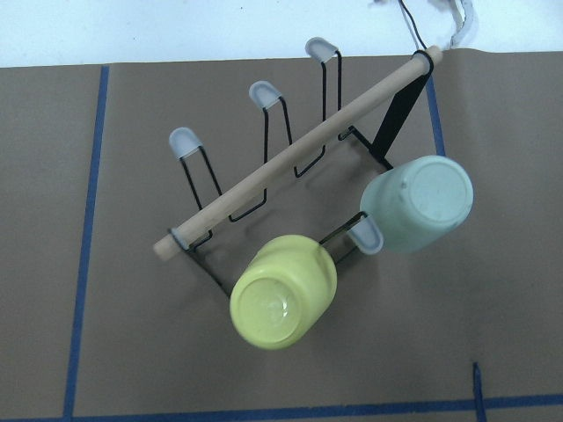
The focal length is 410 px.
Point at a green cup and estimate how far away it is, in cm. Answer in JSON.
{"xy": [284, 290], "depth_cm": 26.9}
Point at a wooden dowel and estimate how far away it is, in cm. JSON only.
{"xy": [251, 186], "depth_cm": 28.0}
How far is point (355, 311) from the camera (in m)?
0.43
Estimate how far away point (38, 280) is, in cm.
42.8
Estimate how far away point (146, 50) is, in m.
0.64
